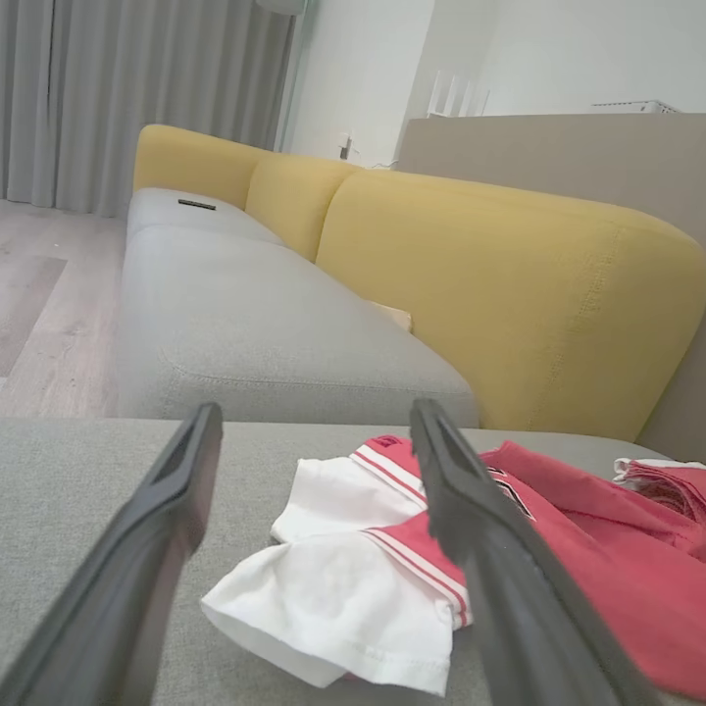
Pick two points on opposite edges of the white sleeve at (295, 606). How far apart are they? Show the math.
Physical size ≈ 12.4 cm
Opposite edges: (202, 600), (450, 617)
Size in the image = √((450 − 202)² + (617 − 600)²) = 249 px
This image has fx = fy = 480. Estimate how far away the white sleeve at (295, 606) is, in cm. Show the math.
Distance from the camera = focal length × physical size / size in the image = 480 × 12.4 / 249 = 23.9 cm
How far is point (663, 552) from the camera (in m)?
0.361
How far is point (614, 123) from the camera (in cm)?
102.6
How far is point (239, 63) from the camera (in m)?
3.296
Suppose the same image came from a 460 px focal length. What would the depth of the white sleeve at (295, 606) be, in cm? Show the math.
Distance from the camera = focal length × physical size / size in the image = 460 × 12.4 / 249 = 22.9 cm
